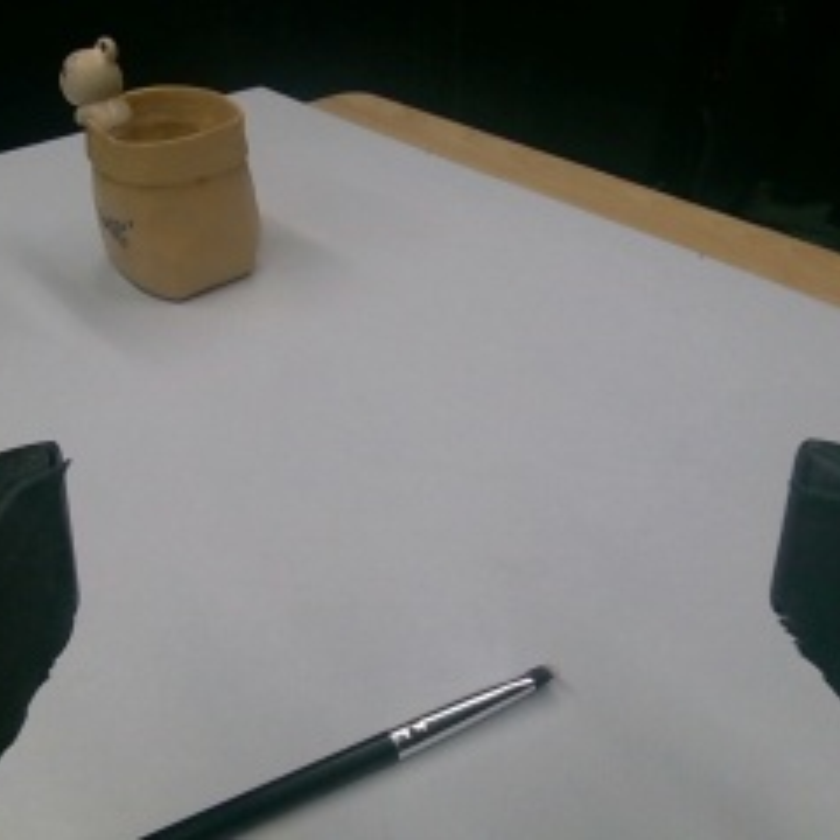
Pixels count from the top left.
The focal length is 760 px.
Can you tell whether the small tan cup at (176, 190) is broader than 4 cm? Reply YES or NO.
YES

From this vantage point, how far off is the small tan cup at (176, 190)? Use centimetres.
33.2 cm

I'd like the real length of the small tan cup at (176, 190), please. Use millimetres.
103 mm

